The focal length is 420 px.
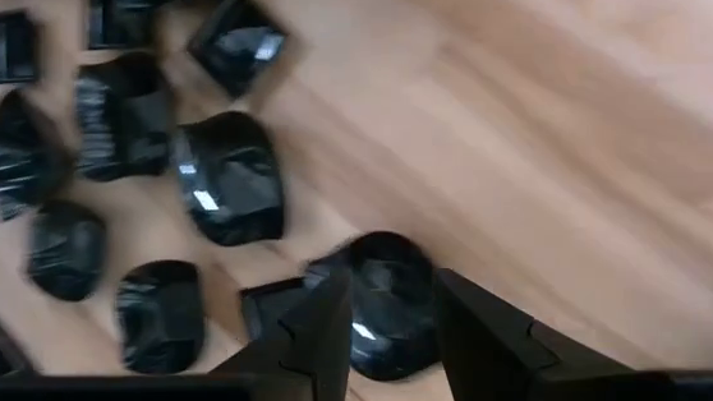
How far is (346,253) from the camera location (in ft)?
0.821

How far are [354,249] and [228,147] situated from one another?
10.6 cm

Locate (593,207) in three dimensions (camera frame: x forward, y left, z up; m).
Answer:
(0.225, -0.130, -0.004)

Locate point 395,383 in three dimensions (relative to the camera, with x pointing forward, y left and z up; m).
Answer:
(0.268, -0.026, -0.120)

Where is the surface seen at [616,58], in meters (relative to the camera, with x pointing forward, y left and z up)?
(0.219, -0.137, 0.075)

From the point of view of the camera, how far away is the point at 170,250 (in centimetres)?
32.7

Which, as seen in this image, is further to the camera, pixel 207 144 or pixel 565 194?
pixel 207 144

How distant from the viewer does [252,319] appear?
28.8cm

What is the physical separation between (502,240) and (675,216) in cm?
8.6

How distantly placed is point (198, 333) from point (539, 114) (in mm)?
264

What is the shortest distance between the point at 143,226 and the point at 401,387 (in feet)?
0.775

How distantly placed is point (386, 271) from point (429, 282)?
0.026 metres

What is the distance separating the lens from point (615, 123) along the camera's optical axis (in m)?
0.220

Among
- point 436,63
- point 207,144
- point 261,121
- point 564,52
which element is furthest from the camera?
point 261,121

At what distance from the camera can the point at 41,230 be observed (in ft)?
1.119

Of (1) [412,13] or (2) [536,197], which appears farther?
(1) [412,13]

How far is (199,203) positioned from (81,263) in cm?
14.0

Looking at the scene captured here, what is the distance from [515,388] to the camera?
61mm

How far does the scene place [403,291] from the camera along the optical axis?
0.774 ft

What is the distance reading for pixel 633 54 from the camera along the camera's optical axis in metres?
0.216

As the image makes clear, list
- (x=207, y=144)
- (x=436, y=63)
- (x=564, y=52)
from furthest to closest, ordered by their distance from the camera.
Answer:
(x=207, y=144) > (x=436, y=63) > (x=564, y=52)

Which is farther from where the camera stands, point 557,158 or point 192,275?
point 192,275

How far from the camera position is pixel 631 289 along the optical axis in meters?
0.220
